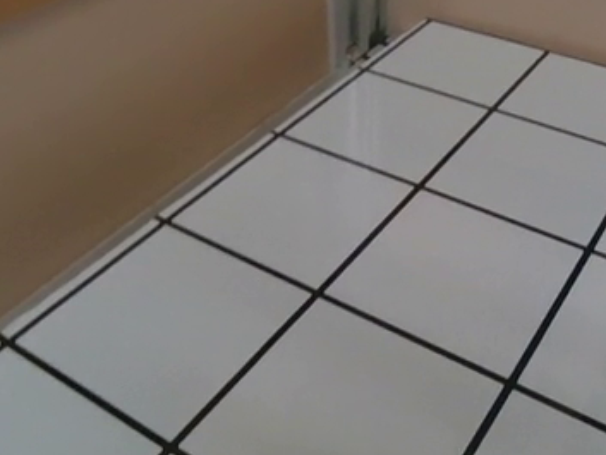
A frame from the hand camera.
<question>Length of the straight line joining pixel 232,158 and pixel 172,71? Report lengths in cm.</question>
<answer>6.2 cm</answer>
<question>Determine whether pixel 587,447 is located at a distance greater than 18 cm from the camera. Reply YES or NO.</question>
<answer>YES</answer>
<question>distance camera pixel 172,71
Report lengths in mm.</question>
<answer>423 mm</answer>
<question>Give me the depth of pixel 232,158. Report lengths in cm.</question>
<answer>43.6 cm</answer>
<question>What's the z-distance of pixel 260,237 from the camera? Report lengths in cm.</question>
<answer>36.3 cm</answer>
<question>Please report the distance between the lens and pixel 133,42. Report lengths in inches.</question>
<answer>15.4 in</answer>
